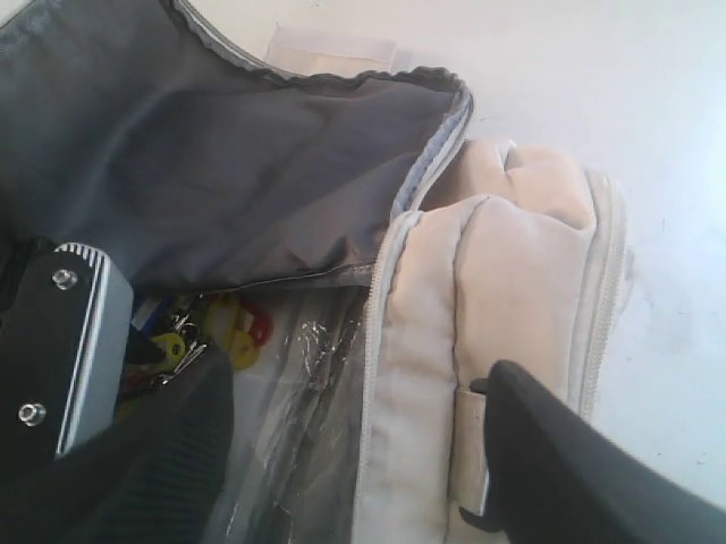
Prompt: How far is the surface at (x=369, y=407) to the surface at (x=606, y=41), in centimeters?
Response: Approx. 39.5 centimeters.

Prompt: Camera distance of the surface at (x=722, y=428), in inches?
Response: Approx. 13.2 inches.

